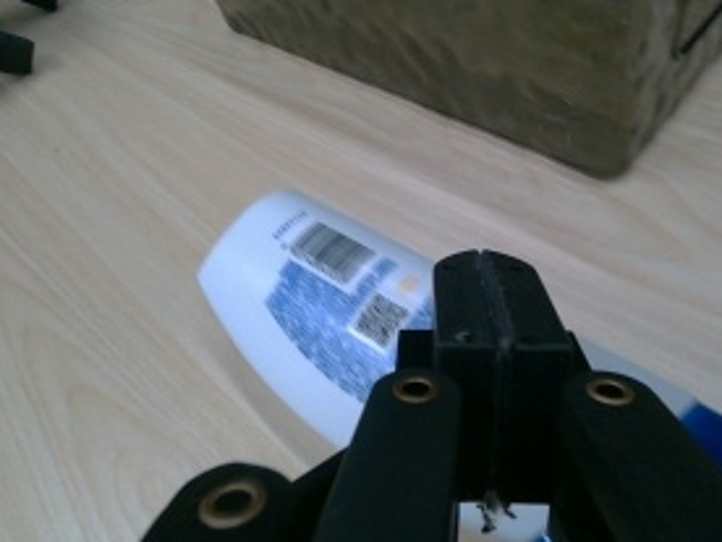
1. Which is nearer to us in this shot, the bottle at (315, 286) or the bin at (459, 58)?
bottle
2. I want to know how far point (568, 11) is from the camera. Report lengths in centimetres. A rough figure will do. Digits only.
16
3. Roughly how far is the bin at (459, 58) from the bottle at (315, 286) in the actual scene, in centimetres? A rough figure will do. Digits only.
11
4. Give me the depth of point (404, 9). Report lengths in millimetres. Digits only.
217
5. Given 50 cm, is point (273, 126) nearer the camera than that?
yes
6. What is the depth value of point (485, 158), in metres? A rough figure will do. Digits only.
0.23
